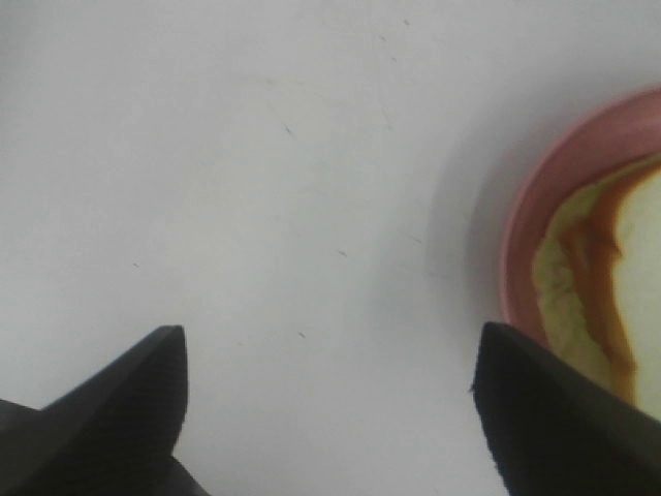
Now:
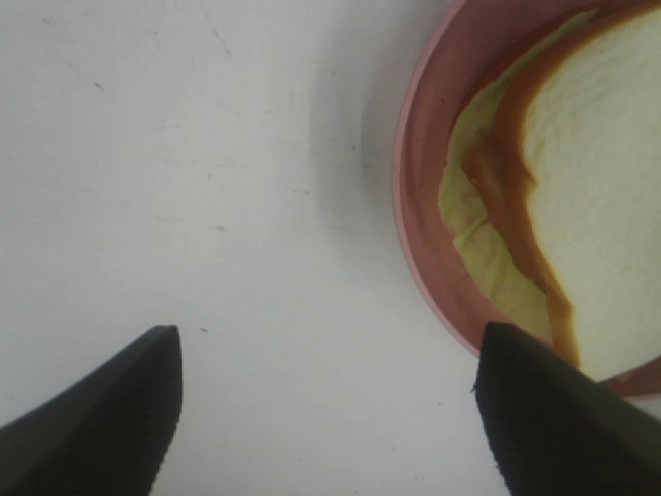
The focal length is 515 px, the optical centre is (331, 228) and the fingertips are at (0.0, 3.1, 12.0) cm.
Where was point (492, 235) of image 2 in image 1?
[572, 302]
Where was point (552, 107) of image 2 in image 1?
[642, 203]
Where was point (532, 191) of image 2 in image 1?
[617, 262]
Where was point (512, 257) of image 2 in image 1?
[587, 323]
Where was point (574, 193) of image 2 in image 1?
[651, 272]
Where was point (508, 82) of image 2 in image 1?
[605, 186]
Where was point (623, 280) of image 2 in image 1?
out of view
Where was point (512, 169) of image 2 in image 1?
[601, 245]
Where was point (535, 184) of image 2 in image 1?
[621, 256]
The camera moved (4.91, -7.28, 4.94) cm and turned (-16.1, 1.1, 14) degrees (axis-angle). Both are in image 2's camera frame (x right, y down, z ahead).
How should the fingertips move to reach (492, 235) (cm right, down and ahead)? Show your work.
Same point in image 1: (572, 302)
Lens distortion: small
Corrected for the turn = (572, 302) rotated by (16.1, -1.1, -14) degrees = (557, 98)
Parallax in y = 98 - 235 = -137 px
Pixels from centre = 98 - 228 = -130 px
Depth = (focal length · move down - pixels from centre · move ahead) / parallax = (515 · (-7.28) - (-130) · 4.94) / (-137) = (-3749.2 - (-642.2)) / (-137) = -3107 / (-137) = 22.7 cm
Right of the camera = (x - centre x) · depth / focal length = (492 - 331) · 22.7 / 515 = 7.1 cm
Down from the camera = (y - centre y) · depth / focal length = (235 - 228) · 22.7 / 515 = 0.3 cm
From the fingertips = (right, down, depth) - fingertips = (7.1, 0.3, 22.7) - (0.0, 3.1, 12.0) = (7.1, -2.8, 10.7) cm
Is that point where the fingertips would close? no
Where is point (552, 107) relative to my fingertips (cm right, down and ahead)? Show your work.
Same point in image 1: (642, 203)
Lens distortion: small
Corrected for the turn = (642, 203) rotated by (16.1, -1.1, -14) degrees = (617, -26)
Parallax in y = -26 - 107 = -133 px
Pixels from centre = -26 - 228 = -254 px
Depth = (focal length · move down - pixels from centre · move ahead) / parallax = (515 · (-7.28) - (-254) · 4.94) / (-133) = (-3749.2 - (-1254.76)) / (-133) = -2494.44 / (-133) = 18.8 cm
Right of the camera = (x - centre x) · depth / focal length = (552 - 331) · 18.8 / 515 = 8.1 cm
Down from the camera = (y - centre y) · depth / focal length = (107 - 228) · 18.8 / 515 = -4.4 cm
From the fingertips = (right, down, depth) - fingertips = (8.1, -4.4, 18.8) - (0.0, 3.1, 12.0) = (8.1, -7.5, 6.8) cm
Is that point where the fingertips would close? no
